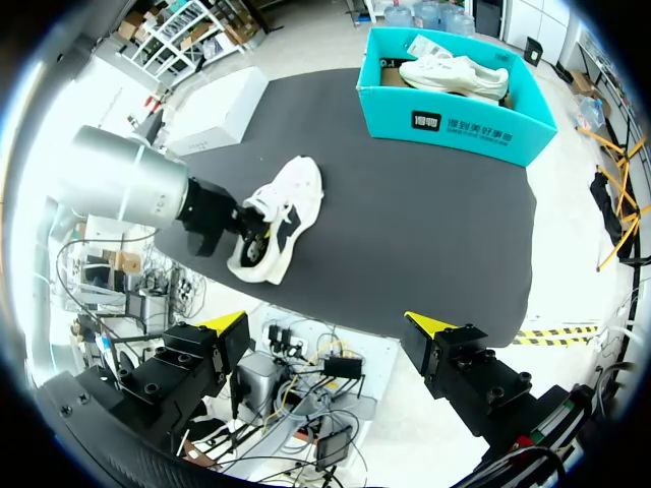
Please determine whether point (415, 244) is closer to the camera than point (238, 124). -> Yep
What's the camera's distance to point (375, 389)? -> 91.8 cm
How far is the shoebox @ (458, 126) located from the shoe @ (280, 218)? -> 38.6 cm
Point (194, 189) and point (415, 244): distance? -> 38.0 cm
Find which of point (225, 405) and the shoebox @ (458, 126) lies farther from the camera. -> Point (225, 405)
Which one is more distant from the lens: point (194, 189) or the shoe @ (280, 218)? -> The shoe @ (280, 218)
